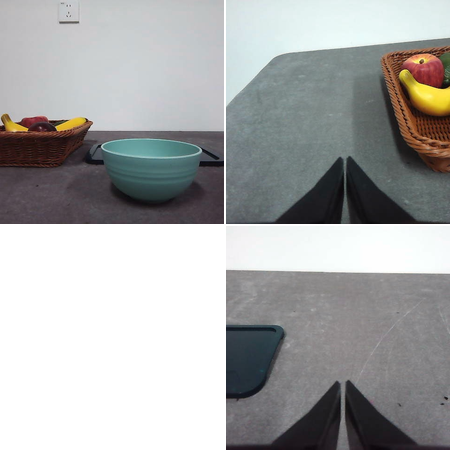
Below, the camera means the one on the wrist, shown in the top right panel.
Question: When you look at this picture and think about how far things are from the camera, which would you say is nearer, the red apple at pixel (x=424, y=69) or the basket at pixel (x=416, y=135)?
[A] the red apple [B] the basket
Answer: B

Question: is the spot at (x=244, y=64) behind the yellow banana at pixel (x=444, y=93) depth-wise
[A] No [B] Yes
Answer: B

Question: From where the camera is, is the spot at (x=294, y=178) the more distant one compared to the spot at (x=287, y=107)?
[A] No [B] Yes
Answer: A

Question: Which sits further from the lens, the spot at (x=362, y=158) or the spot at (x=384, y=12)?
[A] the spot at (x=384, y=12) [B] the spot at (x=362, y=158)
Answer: A

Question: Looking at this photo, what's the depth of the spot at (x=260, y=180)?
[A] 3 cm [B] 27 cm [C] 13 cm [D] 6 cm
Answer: B

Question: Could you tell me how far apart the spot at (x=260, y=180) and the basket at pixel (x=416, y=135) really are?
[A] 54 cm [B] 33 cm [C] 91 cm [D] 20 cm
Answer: D

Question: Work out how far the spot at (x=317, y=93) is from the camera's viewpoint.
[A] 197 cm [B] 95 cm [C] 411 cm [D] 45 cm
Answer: D

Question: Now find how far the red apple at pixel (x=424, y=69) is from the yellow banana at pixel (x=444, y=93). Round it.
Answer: 5 cm

